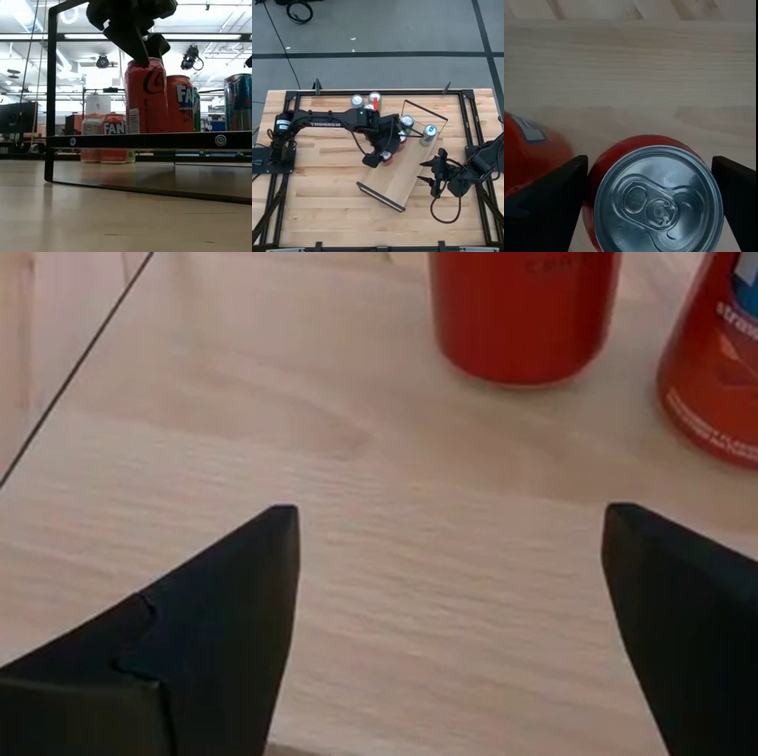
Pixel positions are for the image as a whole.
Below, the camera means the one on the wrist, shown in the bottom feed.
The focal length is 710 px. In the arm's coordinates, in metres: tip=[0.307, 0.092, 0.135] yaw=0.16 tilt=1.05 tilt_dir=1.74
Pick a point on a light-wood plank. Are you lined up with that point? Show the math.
Light-wood plank: at (353, 448)
Going straight down, the gripper lands at: (444, 729)
Gap right in the image ~ -0.028 m
Gap up in the image ~ 0.093 m
Image right, in the arm's axes = (cos(yaw), sin(yaw)) = (cos(0.16), sin(0.16)) = (0.987, 0.159)
Image up, in the arm's axes = (-sin(yaw), cos(yaw)) = (-0.159, 0.987)
Move = gap right * image right + gap up * image up = -0.028 * (0.987, 0.159) + 0.093 * (-0.159, 0.987) = (-0.042, 0.087) m
New position = tip + move = (0.307, 0.092) + (-0.042, 0.087) = (0.265, 0.179) m
Distance to move = sqrt((-0.042)**2 + 0.087**2) = 0.097 m
Lined up (within 0.02 m)? 0.097 >= 0.02, so no
